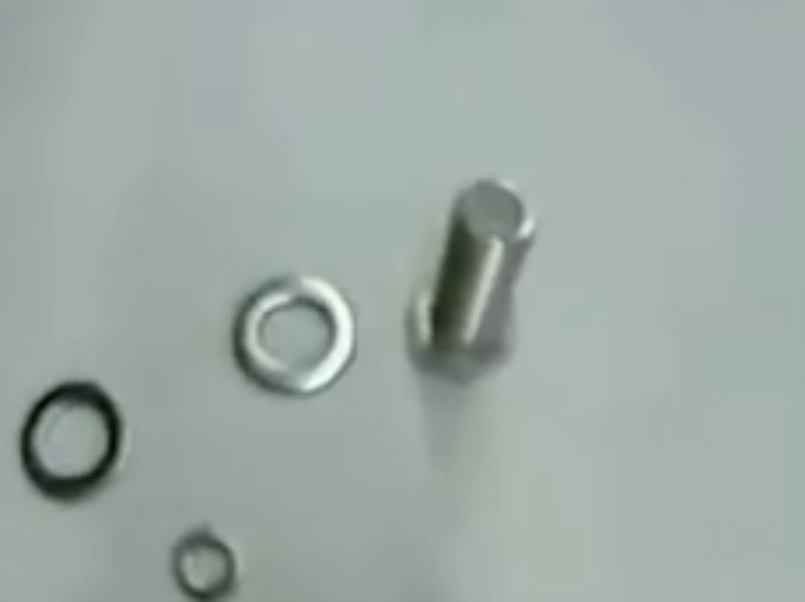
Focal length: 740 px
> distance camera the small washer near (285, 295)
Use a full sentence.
The distance between the lens and the small washer near (285, 295) is 21.7 centimetres.
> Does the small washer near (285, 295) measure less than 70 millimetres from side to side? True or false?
true
